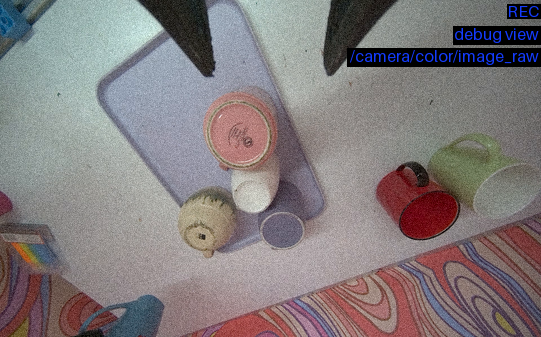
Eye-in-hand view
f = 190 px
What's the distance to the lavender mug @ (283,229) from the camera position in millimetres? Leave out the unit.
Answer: 307
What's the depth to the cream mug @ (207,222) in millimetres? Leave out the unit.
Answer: 302
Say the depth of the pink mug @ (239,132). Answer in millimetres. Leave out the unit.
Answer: 217
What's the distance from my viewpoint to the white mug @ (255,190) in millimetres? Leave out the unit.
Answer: 260
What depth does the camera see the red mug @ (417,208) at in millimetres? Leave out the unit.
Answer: 348
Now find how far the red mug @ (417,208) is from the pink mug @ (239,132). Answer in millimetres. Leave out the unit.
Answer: 352
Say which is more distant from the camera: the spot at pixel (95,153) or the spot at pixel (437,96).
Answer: spot at pixel (95,153)
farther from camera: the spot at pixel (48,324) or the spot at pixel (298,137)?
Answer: spot at pixel (48,324)
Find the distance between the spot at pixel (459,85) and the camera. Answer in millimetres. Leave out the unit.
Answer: 298
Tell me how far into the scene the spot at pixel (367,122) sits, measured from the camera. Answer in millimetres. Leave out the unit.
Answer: 323
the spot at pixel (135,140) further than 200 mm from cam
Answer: Yes.
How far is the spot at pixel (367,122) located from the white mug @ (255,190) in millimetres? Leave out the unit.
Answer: 223
